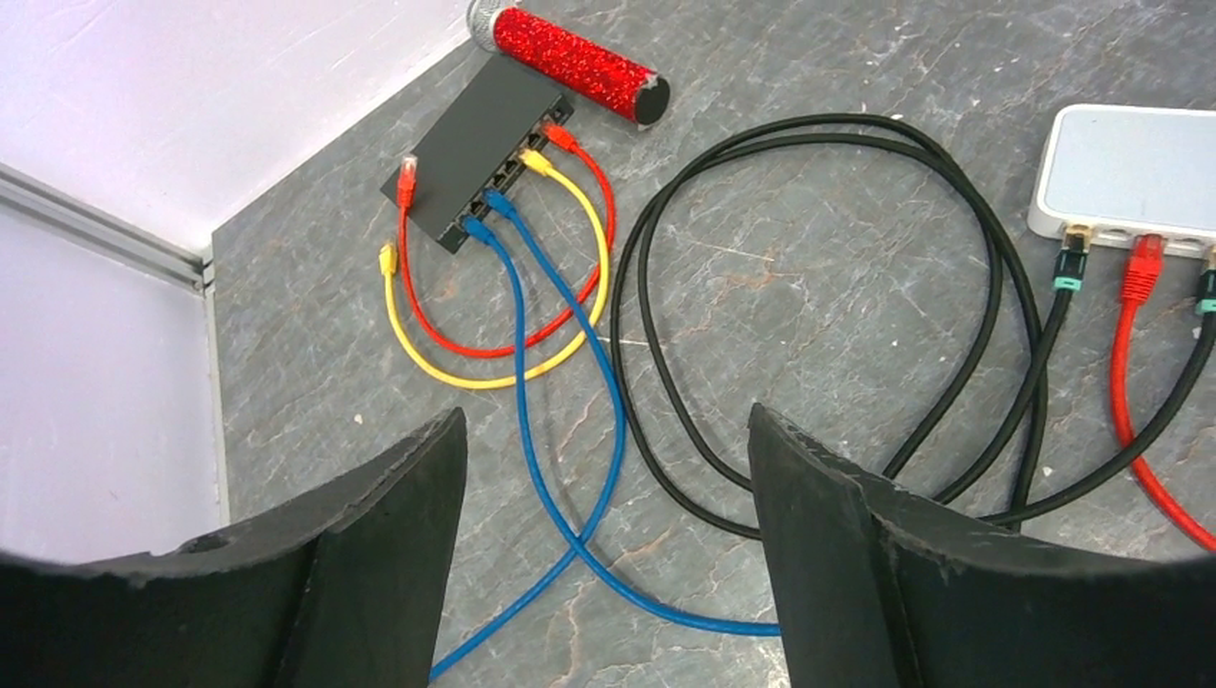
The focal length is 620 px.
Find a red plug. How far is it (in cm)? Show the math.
Location: (1146, 258)
Endpoints: (1135, 304), (1152, 236)
Size in the image = sqrt((1152 - 1135)**2 + (304 - 236)**2) = 70 px
Real size ~ 3.5 cm
Depth = focal length * real size / size in the image = 620 * 3.5 / 70 = 31.0 cm
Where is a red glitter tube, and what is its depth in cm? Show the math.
Location: (627, 86)
Endpoints: (556, 80), (578, 36)
Size in the image = sqrt((578 - 556)**2 + (80 - 36)**2) = 49 px
Real size ~ 3.7 cm
Depth = focal length * real size / size in the image = 620 * 3.7 / 49 = 46.8 cm
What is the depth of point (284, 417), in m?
0.535
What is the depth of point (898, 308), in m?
0.359
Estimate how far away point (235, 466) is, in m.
0.540
